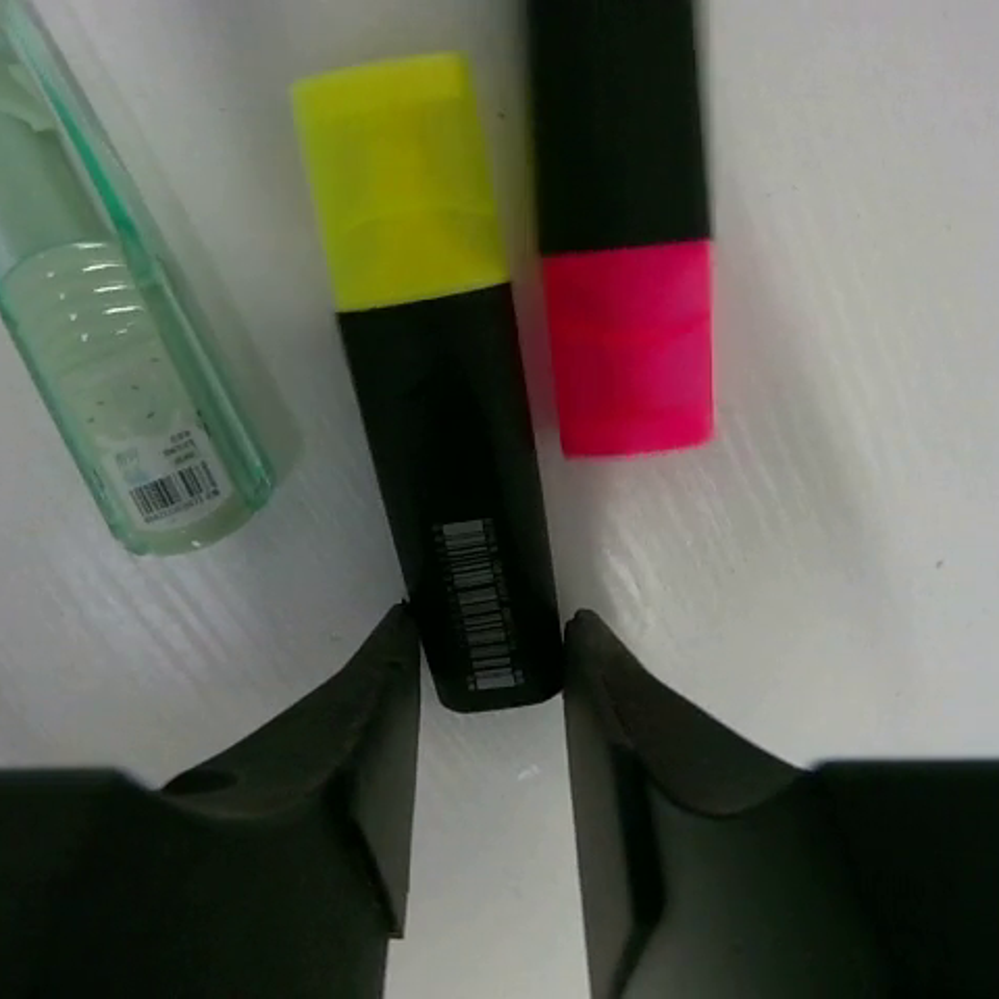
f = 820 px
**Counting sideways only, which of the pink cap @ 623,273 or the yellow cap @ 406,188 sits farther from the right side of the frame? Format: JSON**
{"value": "the yellow cap"}

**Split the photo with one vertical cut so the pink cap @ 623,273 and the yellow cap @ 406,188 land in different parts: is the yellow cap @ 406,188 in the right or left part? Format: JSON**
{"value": "left"}

